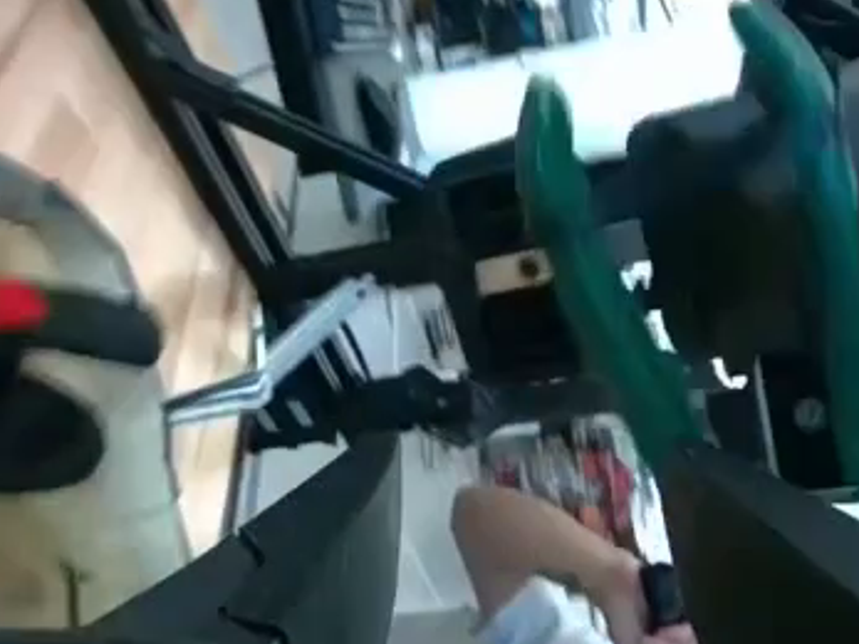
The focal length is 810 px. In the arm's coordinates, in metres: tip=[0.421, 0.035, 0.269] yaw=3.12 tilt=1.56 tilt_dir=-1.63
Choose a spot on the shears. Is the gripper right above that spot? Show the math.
Shears: at (35, 434)
Spot straight below the gripper: left of the picture
Gap right in the picture ~ 0.006 m
Gap up in the picture ~ 0.078 m
Picture right, in the arm's axes = (cos(yaw), sin(yaw)) = (cos(3.12), sin(3.12)) = (-1.000, 0.022)
Picture up, in the arm's axes = (-sin(yaw), cos(yaw)) = (-0.022, -1.000)
Move = gap right * picture right + gap up * picture up = 0.006 * (-1.000, 0.022) + 0.078 * (-0.022, -1.000) = (-0.008, -0.078) m
New position = tip + move = (0.421, 0.035) + (-0.008, -0.078) = (0.413, -0.043) m
Distance to move = sqrt((-0.008)**2 + (-0.078)**2) = 0.078 m
Lined up (within 0.02 m)? 0.078 >= 0.02, so no
